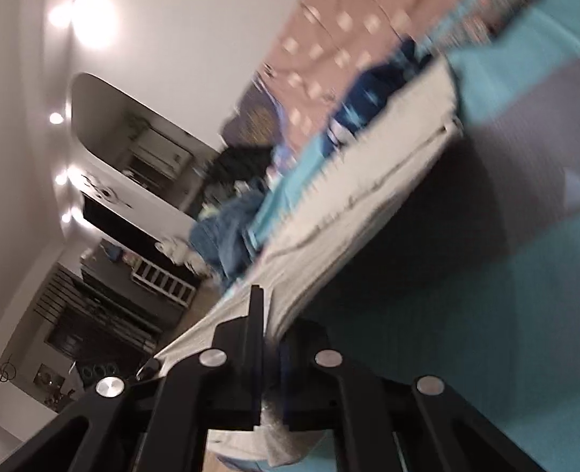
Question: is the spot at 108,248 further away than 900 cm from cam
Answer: No.

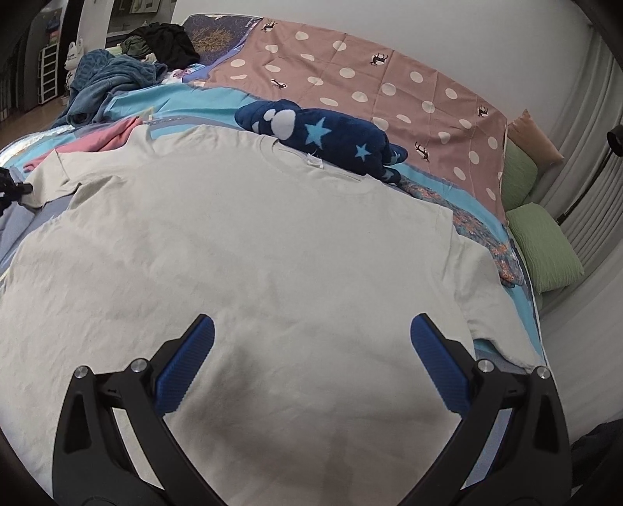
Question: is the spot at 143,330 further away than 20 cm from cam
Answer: No.

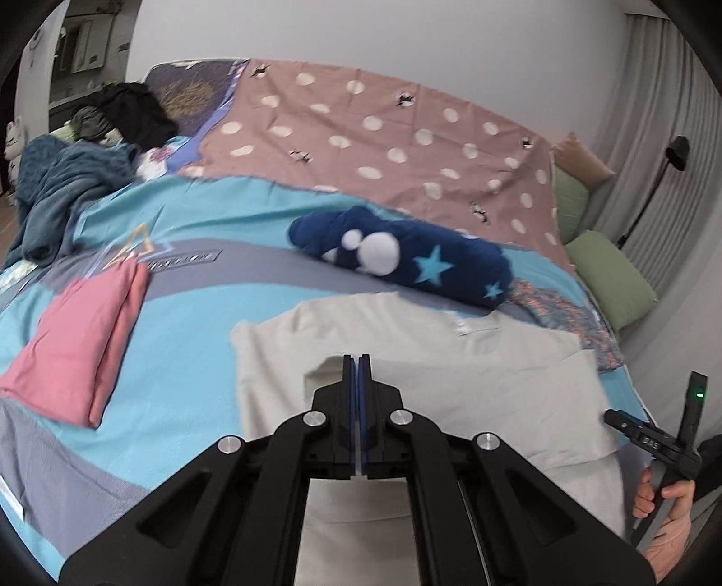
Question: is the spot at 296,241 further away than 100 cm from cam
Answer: No.

